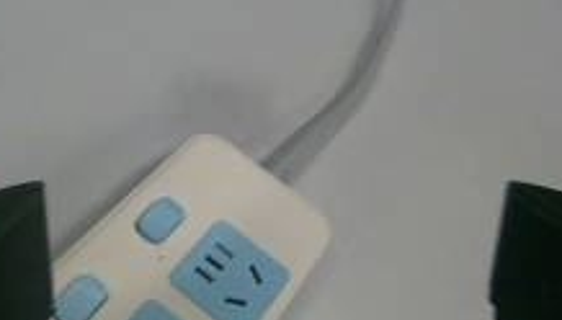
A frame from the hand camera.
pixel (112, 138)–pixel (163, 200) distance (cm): 6.0
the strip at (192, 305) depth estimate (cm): 18.7
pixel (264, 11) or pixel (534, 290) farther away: pixel (264, 11)
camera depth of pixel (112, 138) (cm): 24.9
